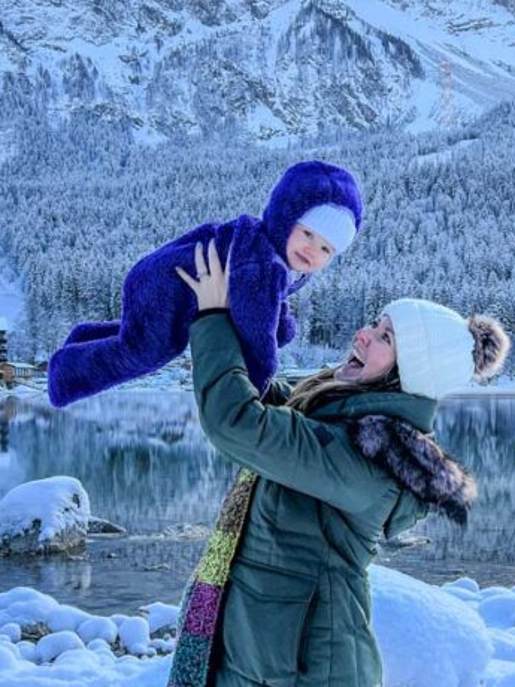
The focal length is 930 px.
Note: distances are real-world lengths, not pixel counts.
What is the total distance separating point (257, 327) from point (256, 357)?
0.25 ft

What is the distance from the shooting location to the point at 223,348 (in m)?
2.20

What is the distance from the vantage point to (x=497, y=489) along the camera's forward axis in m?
20.5

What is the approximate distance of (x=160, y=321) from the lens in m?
2.38

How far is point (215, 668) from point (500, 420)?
4346cm

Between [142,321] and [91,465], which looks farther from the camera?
[91,465]

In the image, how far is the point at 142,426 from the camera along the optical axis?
38699mm

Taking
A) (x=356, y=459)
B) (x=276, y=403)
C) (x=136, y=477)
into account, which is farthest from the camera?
(x=136, y=477)

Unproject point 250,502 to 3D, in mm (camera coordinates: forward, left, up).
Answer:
(2337, 18, -405)

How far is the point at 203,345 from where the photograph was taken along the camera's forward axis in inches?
87.5

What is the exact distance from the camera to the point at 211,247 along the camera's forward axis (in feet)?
7.56

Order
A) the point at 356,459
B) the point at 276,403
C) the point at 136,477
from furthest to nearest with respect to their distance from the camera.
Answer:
1. the point at 136,477
2. the point at 276,403
3. the point at 356,459

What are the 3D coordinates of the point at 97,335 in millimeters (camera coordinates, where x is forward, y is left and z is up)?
(2661, 446, 18)

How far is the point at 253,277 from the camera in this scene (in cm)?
226

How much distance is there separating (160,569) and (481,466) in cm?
1364

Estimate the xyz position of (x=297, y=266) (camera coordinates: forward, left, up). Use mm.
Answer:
(2385, -105, 192)

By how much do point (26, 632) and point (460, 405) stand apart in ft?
170

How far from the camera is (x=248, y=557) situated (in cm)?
226

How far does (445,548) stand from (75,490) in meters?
6.30

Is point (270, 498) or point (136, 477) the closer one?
point (270, 498)

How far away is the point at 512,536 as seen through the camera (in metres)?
15.5

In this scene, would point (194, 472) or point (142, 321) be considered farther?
point (194, 472)

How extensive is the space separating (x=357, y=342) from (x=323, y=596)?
0.65 metres
